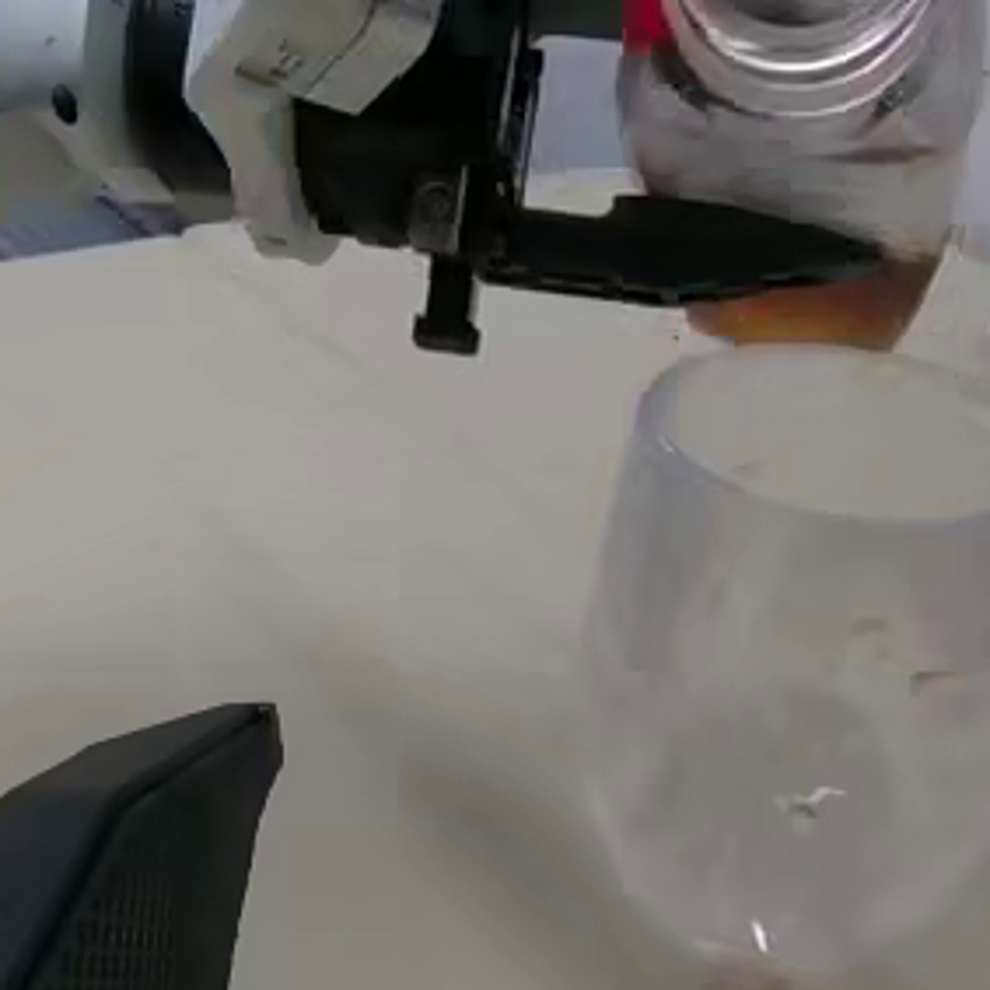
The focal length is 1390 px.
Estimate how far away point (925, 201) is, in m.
0.25
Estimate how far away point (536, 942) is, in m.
0.33
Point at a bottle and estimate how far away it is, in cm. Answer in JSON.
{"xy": [799, 82], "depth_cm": 22.4}
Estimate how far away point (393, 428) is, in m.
0.56
